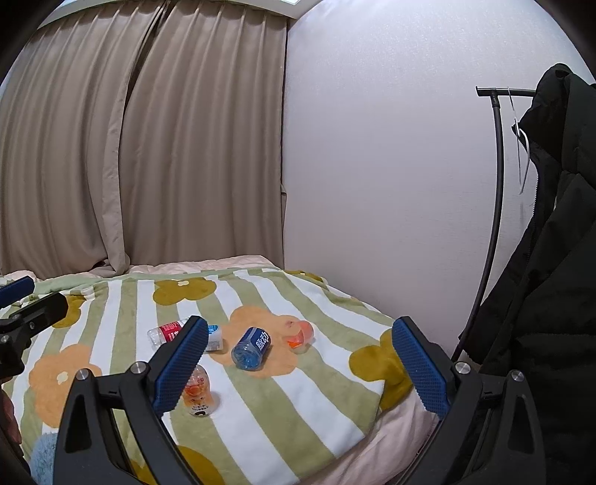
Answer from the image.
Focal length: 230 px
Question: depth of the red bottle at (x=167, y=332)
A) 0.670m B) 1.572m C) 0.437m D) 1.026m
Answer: C) 0.437m

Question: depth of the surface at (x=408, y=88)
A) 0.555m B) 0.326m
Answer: A) 0.555m

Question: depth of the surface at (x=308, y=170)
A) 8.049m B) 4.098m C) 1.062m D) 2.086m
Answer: C) 1.062m

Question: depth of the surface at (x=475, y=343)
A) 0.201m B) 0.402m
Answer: B) 0.402m

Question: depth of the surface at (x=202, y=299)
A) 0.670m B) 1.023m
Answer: A) 0.670m

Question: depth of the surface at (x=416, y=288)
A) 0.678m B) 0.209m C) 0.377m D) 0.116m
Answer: A) 0.678m

